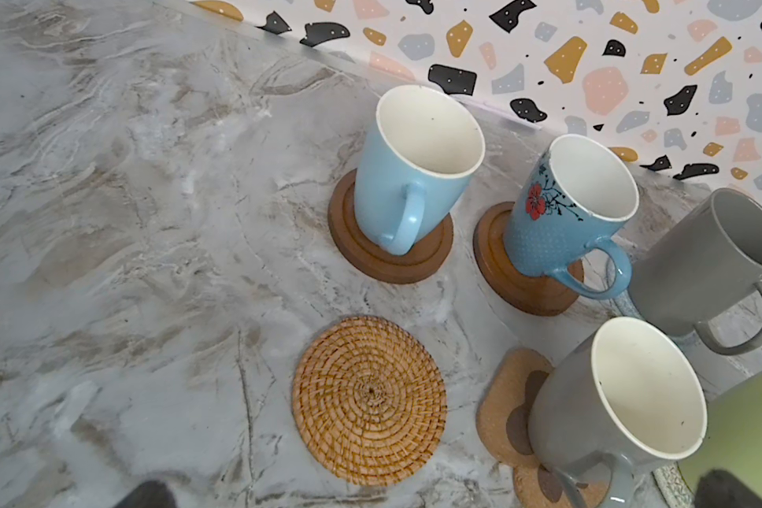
Prompt: To avoid crossing, the arm entering from the image's left edge should take which object, the brown wooden disc at <390, 268> or the grey mug at <721, 257>?
Response: The brown wooden disc.

Prompt: Would pulling the grey mug at <721, 257> toward the brown wooden disc at <390, 268> mean dragging it to the left in the image?
Response: Yes.

